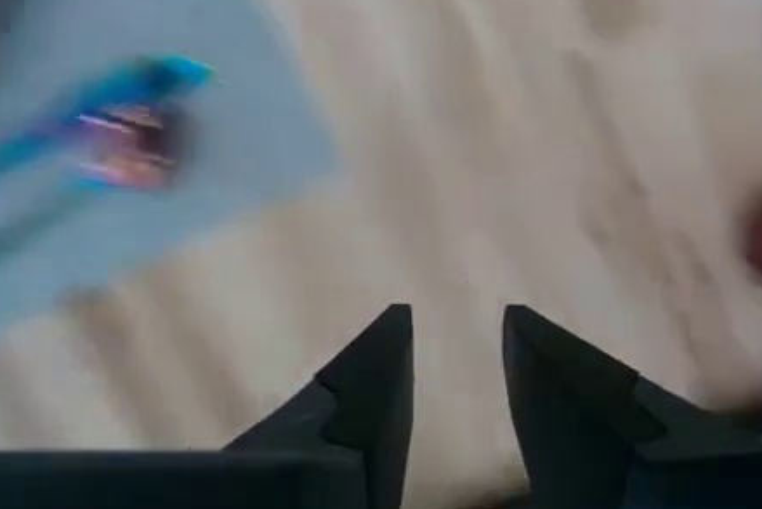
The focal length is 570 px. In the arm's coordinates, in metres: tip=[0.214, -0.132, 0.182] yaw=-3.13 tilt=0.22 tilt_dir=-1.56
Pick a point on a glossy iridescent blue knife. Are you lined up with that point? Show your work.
Glossy iridescent blue knife: pixel (153, 79)
Where the gripper would land: (432, 220)
Gap right in the picture ≈ -0.140 m
Gap up in the picture ≈ 0.072 m
Picture right, in the arm's axes = (cos(yaw), sin(yaw)) = (cos(-3.13), sin(-3.13)) = (-1.000, -0.012)
Picture up, in the arm's axes = (-sin(yaw), cos(yaw)) = (0.012, -1.000)
Move = gap right × picture right + gap up × picture up = -0.140 × (-1.000, -0.012) + 0.072 × (0.012, -1.000) = (0.141, -0.070) m
New position = tip + move = (0.214, -0.132) + (0.141, -0.070) = (0.355, -0.202) m
Length of the move = √(0.141² + (-0.070)²) = 0.157 m
Lined up (within 0.02 m)? 0.157 ≥ 0.02, so no
